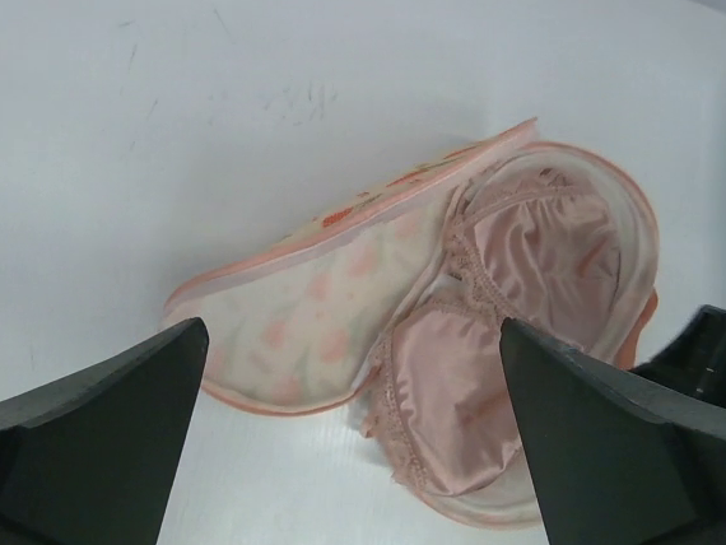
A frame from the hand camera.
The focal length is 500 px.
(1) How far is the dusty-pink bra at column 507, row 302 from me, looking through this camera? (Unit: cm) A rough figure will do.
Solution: Approx. 37 cm
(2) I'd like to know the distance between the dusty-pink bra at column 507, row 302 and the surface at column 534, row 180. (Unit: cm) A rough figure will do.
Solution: Approx. 11 cm
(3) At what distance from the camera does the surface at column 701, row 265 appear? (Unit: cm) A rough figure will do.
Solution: Approx. 47 cm
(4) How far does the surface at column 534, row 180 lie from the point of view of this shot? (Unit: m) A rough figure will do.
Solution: Approx. 0.40 m
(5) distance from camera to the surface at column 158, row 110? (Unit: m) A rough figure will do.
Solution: Approx. 0.39 m
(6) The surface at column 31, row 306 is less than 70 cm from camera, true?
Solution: Yep
